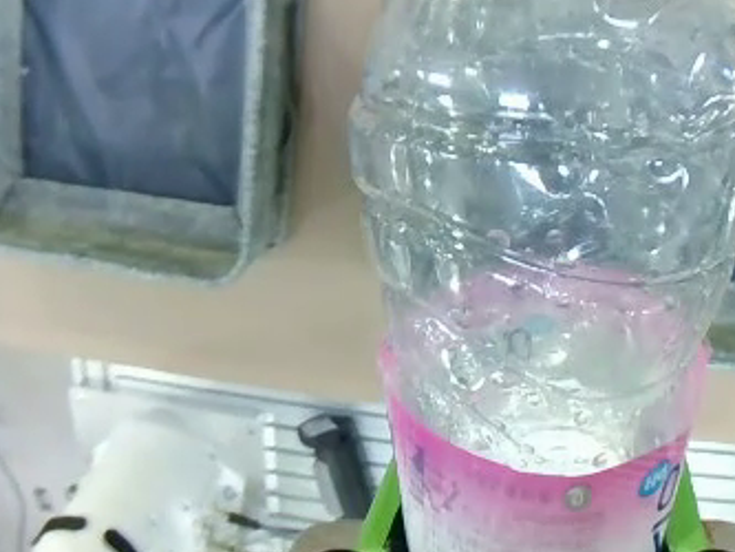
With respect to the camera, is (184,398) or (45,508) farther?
(45,508)

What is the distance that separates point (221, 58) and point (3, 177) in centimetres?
22.9

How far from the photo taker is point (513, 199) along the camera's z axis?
0.283 feet

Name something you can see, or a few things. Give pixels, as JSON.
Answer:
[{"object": "pink label band", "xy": [544, 486]}]

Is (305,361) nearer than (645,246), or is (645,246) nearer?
(645,246)

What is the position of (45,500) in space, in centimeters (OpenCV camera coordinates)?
(-92.9, 62.1, 210.1)

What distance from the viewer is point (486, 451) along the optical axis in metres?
0.096

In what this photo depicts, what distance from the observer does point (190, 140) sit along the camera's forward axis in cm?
59.0

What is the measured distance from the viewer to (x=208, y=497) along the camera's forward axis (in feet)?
2.717

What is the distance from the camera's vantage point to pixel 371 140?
94mm

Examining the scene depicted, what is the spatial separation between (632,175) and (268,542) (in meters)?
0.862

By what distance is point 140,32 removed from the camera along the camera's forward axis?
570 mm

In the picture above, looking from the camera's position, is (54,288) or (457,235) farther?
(54,288)

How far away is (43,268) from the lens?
670mm

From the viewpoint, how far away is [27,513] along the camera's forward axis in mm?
2144

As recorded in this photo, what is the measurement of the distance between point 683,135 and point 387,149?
0.111ft

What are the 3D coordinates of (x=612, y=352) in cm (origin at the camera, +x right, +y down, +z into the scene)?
(2.8, 0.9, 9.0)

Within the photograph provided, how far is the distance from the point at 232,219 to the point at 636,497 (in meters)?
0.521
